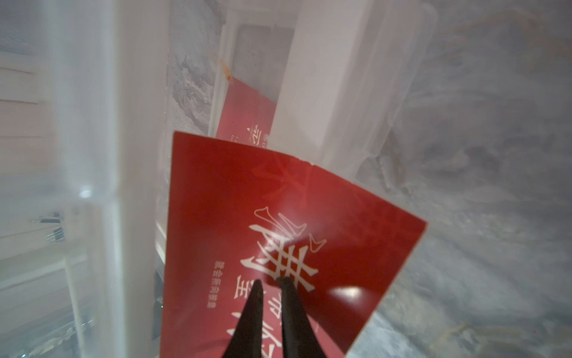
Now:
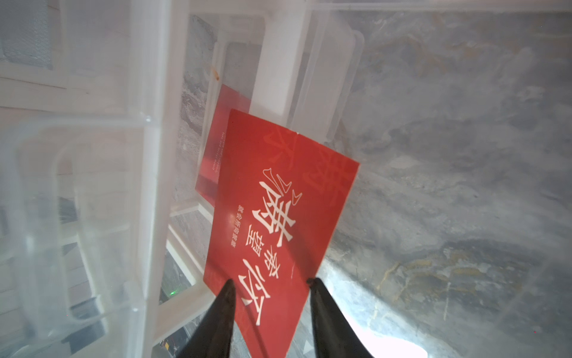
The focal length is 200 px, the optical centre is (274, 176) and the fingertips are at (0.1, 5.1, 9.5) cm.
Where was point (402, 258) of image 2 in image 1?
[472, 319]
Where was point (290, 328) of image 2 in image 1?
out of view
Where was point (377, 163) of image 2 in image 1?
[443, 192]
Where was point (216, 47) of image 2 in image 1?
[224, 31]
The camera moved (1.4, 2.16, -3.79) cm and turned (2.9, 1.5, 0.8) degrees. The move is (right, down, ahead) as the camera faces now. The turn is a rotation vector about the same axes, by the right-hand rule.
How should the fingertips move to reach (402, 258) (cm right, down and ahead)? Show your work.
Match in image 1: (472, 319)
Lens distortion: small
Corrected for the turn = (472, 319) rotated by (-2.9, -1.5, -0.8) degrees = (471, 328)
Parallax in y = 328 - 258 = 70 px
Pixels from centre = 328 - 176 = 152 px
Depth = (focal length × move down - pixels from centre × move ahead) / parallax = (200 × 2.16 - 152 × (-3.79)) / 70 = (432 - (-576.08)) / 70 = 1008.08 / 70 = 14.4 cm
Right of the camera ≈ 9.2 cm
Down from the camera ≈ 5.5 cm
Offset = (right, down, depth) - fingertips = (9.2, 5.5, 14.4) - (0.1, 5.1, 9.5) = (9.1, 0.4, 4.9) cm
Between the fingers? no
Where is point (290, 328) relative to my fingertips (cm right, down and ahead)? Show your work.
Match in image 1: out of view, so can't triangulate
Depth by eye ≈ 10.3 cm
Right of the camera ≈ 0.8 cm
Down from the camera ≈ 7.3 cm
Offset = (right, down, depth) - fingertips = (0.8, 7.3, 10.3) - (0.1, 5.1, 9.5) = (0.7, 2.2, 0.8) cm
Between the fingers? no
